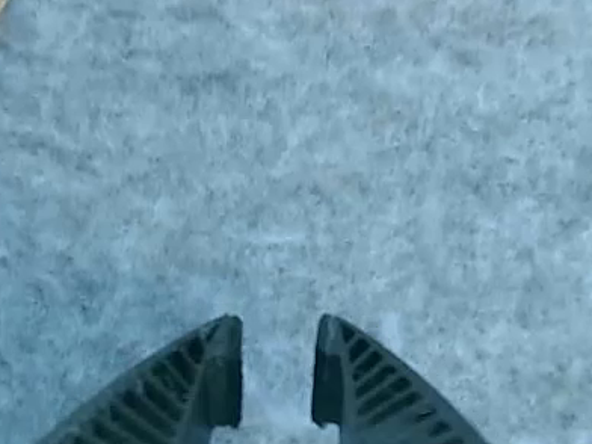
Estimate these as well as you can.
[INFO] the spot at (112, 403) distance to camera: 9.9 centimeters
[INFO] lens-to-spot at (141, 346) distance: 15.4 centimeters
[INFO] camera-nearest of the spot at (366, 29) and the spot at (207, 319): the spot at (207, 319)
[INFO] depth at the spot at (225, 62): 17.5 centimeters
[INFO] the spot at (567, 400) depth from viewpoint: 15.6 centimeters
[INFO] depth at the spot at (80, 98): 17.0 centimeters
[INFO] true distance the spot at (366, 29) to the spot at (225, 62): 3.9 centimeters
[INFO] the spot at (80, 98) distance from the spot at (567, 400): 13.6 centimeters
